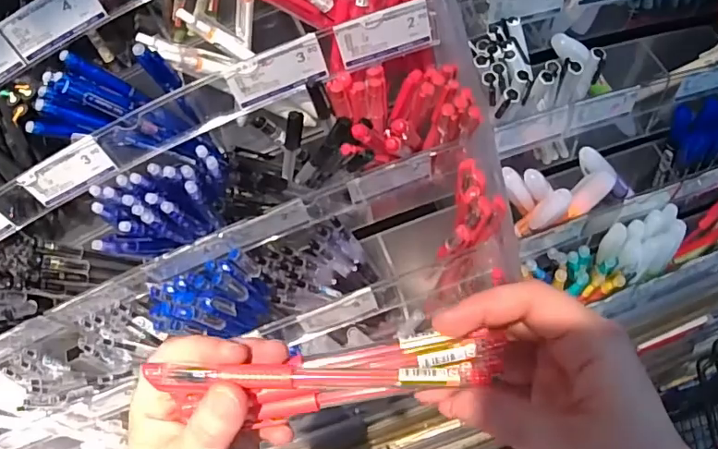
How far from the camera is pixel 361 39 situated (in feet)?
1.232

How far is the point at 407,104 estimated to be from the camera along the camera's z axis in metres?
0.395

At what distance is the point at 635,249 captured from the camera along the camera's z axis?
1.590 ft

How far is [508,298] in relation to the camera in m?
0.226

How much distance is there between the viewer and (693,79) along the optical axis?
0.429 meters

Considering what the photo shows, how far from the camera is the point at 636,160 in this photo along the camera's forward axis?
0.544m

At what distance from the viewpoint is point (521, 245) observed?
47.4cm
